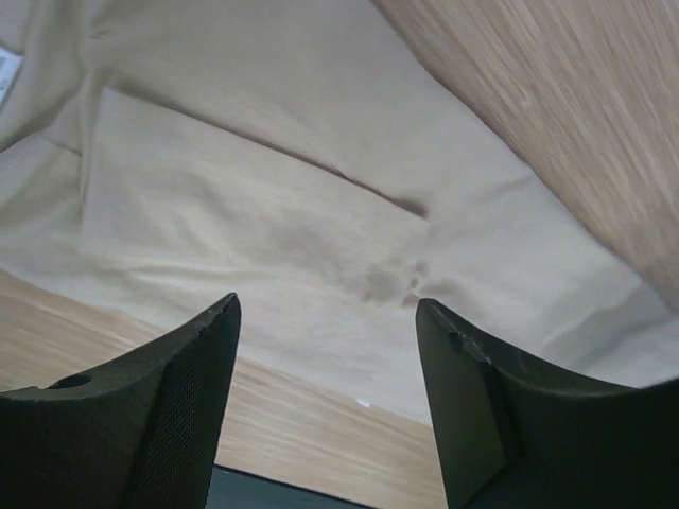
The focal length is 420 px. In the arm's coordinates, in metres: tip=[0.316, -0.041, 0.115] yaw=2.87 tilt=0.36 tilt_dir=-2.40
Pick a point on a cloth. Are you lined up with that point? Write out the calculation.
Cloth: pixel (265, 151)
Going straight down, the gripper lands at: (297, 191)
Offset right in the image ≈ -0.015 m
Offset up in the image ≈ 0.025 m
Image right, in the arm's axes = (cos(yaw), sin(yaw)) = (cos(2.87), sin(2.87)) = (-0.963, 0.268)
Image up, in the arm's axes = (-sin(yaw), cos(yaw)) = (-0.268, -0.963)
Move = offset right × image right + offset up × image up = -0.015 × (-0.963, 0.268) + 0.025 × (-0.268, -0.963) = (0.008, -0.028) m
Goal = tip + move = (0.316, -0.041) + (0.008, -0.028) = (0.324, -0.069) m
Length of the move = √(0.008² + (-0.028)²) = 0.029 m
Lined up (within 0.02 m)? 0.029 ≥ 0.02, so no
